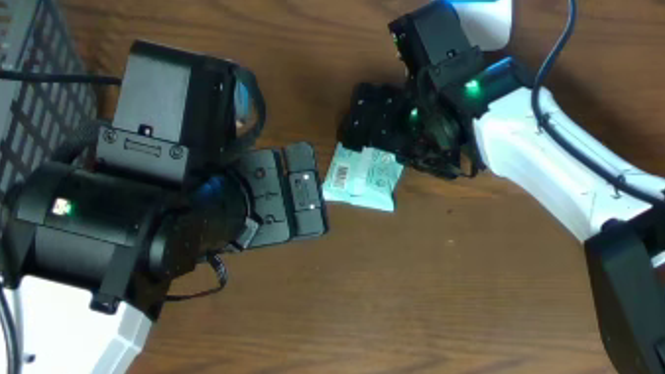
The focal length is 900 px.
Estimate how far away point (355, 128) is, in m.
0.880
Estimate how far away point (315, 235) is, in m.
0.621
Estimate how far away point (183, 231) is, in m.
0.464
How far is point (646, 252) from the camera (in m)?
0.548
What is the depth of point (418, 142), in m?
0.847
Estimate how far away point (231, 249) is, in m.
0.612
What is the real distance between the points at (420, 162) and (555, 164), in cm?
27.3
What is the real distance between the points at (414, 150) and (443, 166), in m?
0.044
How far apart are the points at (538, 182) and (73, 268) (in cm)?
34.2
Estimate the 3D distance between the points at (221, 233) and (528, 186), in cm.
23.9
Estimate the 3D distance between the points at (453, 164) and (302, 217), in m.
0.311
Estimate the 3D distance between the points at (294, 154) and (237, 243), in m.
0.073
